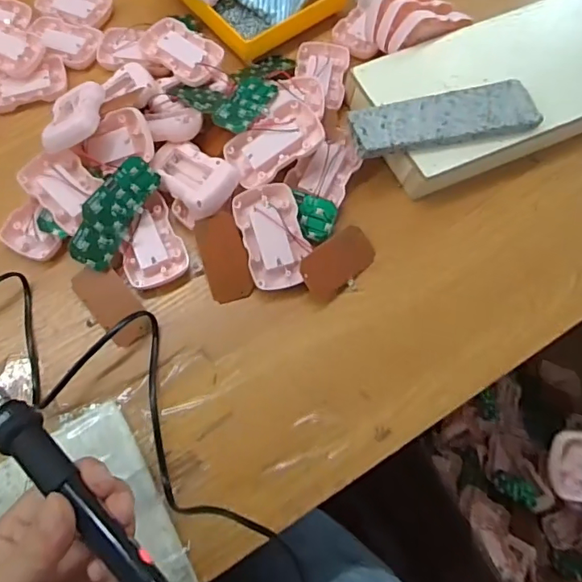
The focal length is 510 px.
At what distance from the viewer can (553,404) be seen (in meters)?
1.164

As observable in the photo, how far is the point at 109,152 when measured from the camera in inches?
16.98

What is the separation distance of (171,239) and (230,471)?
18.9 cm

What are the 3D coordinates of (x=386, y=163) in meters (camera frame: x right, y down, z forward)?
(0.089, -0.125, 0.489)

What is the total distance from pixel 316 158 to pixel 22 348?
12.05 inches

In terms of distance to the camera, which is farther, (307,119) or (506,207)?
(506,207)

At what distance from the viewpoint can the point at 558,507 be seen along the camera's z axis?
108.9 centimetres

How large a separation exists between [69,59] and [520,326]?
504mm

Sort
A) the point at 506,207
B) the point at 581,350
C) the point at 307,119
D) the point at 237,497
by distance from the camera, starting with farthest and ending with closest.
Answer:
1. the point at 581,350
2. the point at 506,207
3. the point at 307,119
4. the point at 237,497

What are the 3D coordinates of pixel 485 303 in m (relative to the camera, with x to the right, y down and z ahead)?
(0.156, 0.003, 0.460)

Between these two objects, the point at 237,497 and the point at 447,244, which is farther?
the point at 447,244

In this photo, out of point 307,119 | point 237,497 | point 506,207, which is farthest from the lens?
point 506,207

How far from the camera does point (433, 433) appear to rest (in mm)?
1112

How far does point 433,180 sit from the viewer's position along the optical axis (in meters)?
0.453

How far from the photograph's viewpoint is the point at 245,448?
0.403 meters

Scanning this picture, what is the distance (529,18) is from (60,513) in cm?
57.5

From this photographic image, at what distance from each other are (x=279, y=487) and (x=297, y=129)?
11.14 inches

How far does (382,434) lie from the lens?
42.0 cm

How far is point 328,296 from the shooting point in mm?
442

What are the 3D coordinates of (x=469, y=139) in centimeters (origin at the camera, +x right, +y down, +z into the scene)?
(15.4, -13.7, 45.5)

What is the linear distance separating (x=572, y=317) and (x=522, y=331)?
4.4 centimetres

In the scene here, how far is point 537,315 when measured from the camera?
458mm
